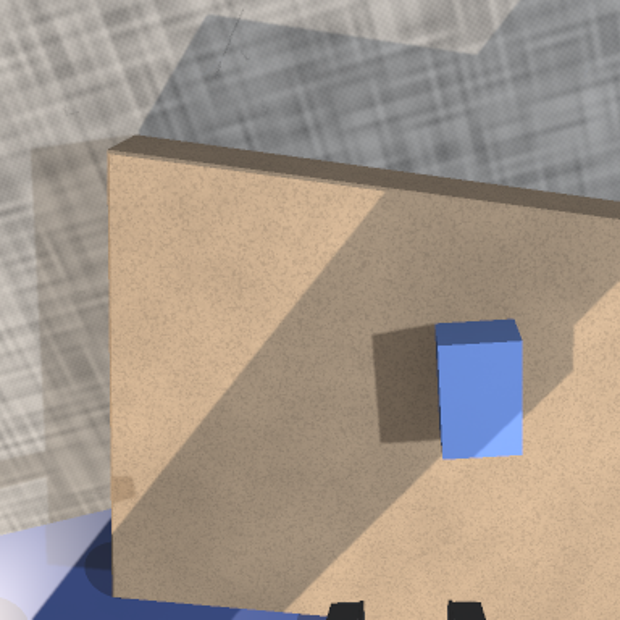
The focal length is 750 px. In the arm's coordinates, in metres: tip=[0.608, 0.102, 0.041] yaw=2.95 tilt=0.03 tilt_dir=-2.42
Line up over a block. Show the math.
Block: pixel (480, 388)
Going straight down, the gripper lands at: (401, 423)
Offset right in the image ~ 0.020 m
Offset up in the image ~ 0.019 m
Image right, in the arm's axes = (cos(yaw), sin(yaw)) = (cos(2.95), sin(2.95)) = (-0.982, 0.190)
Image up, in the arm's axes = (-sin(yaw), cos(yaw)) = (-0.190, -0.982)
Move = offset right * image right + offset up * image up = 0.020 * (-0.982, 0.190) + 0.019 * (-0.190, -0.982) = (-0.023, -0.015) m
Target = tip + move = (0.608, 0.102) + (-0.023, -0.015) = (0.585, 0.087) m
Distance to move = sqrt((-0.023)**2 + (-0.015)**2) = 0.027 m
Lined up already (within 0.02 m)? 0.027 >= 0.02, so no
